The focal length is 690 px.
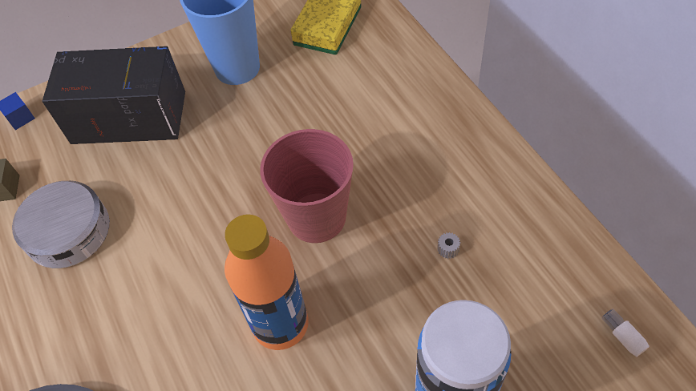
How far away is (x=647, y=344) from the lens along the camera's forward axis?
586 mm

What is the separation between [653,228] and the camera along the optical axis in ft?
3.364

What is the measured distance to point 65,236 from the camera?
0.655m

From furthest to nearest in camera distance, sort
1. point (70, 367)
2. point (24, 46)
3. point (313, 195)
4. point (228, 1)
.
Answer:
1. point (24, 46)
2. point (228, 1)
3. point (313, 195)
4. point (70, 367)

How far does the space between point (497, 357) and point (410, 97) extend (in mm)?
381

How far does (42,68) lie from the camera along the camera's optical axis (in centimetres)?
210.5

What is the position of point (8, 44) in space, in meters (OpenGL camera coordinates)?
(-1.063, 0.473, -2.171)

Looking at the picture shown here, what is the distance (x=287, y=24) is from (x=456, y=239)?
0.361m

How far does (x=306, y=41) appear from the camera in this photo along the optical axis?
805 millimetres

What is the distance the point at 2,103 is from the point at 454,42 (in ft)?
4.940

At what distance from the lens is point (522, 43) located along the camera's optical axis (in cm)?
111.6

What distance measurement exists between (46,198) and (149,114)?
0.131m

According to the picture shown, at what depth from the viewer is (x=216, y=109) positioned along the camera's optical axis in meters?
0.775

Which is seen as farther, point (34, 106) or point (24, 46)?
point (24, 46)

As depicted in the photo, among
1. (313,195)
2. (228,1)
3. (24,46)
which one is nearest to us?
(313,195)

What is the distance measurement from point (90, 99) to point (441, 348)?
44.7cm

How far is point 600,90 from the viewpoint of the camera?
38.89 inches

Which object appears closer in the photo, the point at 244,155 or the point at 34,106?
the point at 244,155

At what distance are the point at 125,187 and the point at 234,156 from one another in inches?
4.62

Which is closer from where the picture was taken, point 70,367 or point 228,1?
point 70,367

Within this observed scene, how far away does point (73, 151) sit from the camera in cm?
75.5

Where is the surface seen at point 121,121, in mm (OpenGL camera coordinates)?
(-238, 78, -727)

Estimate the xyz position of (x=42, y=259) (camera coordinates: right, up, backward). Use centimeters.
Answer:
(-29.0, -6.0, -65.8)
